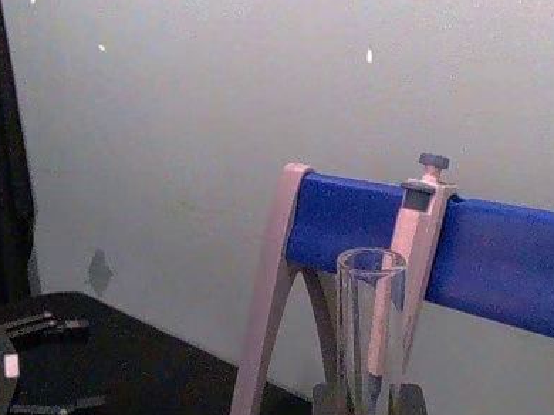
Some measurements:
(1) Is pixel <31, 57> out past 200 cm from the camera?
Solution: no
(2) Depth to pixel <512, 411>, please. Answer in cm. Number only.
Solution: 44.1
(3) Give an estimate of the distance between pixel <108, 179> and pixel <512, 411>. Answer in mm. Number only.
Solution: 614
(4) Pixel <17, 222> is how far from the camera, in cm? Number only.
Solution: 100.0
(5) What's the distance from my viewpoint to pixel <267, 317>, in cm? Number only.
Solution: 42.1
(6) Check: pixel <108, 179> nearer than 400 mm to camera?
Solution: no
